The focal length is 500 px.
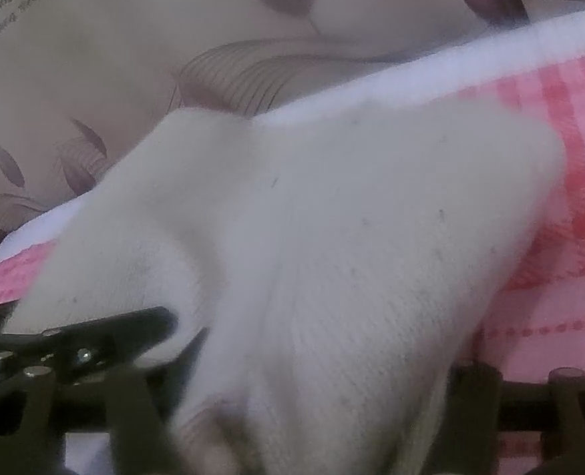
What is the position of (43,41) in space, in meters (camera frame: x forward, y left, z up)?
(0.421, 0.246, 0.191)

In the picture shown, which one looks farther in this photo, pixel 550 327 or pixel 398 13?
pixel 398 13

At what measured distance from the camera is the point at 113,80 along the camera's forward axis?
0.451 m

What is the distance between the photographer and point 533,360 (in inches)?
5.23

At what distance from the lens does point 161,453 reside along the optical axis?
0.215 feet

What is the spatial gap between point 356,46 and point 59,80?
0.995 feet

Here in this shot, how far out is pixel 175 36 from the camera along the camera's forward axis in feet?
1.349

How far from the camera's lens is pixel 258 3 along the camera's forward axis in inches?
14.58

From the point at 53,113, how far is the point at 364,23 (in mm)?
373

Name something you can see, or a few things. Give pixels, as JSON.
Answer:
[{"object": "garment", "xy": [342, 259]}]

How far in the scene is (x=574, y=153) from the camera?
18.4 cm

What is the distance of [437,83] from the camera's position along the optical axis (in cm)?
30.2

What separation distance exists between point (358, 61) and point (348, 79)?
1.8cm

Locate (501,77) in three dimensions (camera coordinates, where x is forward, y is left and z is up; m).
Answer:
(0.263, -0.121, 0.094)

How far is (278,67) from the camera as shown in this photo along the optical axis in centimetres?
40.8

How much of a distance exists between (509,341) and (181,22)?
0.377 m

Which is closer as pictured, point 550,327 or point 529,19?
point 550,327
